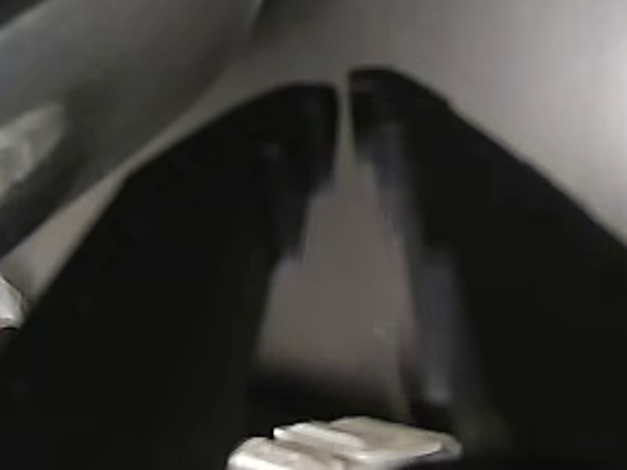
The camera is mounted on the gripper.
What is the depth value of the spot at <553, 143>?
16.1 centimeters
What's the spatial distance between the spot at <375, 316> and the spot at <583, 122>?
8.5 centimeters
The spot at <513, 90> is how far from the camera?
16.0 centimeters
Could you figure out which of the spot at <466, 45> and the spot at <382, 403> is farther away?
the spot at <382, 403>
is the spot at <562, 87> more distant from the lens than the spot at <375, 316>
no
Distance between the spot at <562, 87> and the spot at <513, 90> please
1.0 centimeters
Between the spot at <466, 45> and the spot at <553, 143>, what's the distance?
2.1 centimeters
